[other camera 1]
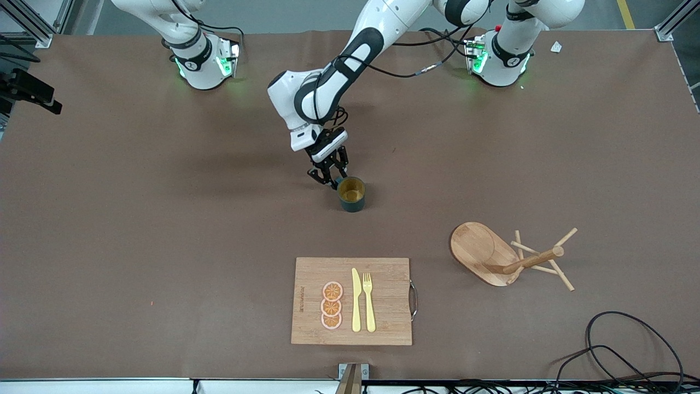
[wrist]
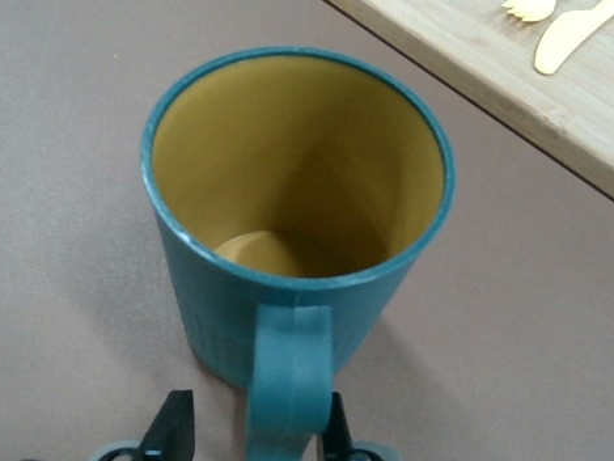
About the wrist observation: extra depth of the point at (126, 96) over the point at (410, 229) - 5 inches
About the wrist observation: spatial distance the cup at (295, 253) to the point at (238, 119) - 3 inches
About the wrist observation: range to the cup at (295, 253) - 8 inches
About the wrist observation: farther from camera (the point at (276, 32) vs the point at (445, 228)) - the point at (276, 32)
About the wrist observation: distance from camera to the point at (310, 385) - 4 inches
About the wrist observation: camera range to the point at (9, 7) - 12 inches
